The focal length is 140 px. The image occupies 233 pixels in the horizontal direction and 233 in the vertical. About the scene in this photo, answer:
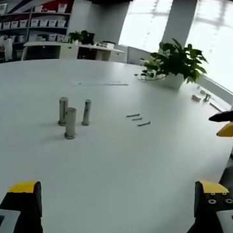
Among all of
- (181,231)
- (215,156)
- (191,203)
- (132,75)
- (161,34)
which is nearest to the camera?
(181,231)

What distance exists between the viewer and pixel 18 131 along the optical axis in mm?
247

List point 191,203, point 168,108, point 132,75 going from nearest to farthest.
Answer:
point 191,203, point 168,108, point 132,75

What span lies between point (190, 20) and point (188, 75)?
93.58 inches

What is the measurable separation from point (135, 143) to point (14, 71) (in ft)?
2.364

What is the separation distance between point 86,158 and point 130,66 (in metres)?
1.159

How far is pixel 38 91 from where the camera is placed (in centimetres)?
42.3

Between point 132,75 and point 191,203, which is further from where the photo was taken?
point 132,75

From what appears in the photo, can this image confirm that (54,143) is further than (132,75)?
No

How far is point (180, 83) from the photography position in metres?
0.892

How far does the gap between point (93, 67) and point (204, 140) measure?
77.7 centimetres

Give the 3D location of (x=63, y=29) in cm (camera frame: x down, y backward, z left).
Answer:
(-333.9, -419.2, 199.7)

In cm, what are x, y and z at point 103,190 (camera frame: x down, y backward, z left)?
(11.7, -19.3, 2.0)

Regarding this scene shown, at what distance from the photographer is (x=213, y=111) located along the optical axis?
2.570 feet

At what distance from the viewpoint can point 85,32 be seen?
10.806ft

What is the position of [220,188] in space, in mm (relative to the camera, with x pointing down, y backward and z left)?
(59, -78, -88)

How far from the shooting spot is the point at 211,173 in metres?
0.270

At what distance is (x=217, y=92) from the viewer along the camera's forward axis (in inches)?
76.33

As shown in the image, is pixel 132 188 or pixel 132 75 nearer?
pixel 132 188

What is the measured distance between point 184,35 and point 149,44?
3.669ft

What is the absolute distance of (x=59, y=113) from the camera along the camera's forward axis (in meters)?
0.293

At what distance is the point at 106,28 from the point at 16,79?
5221 millimetres

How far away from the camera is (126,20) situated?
3705mm
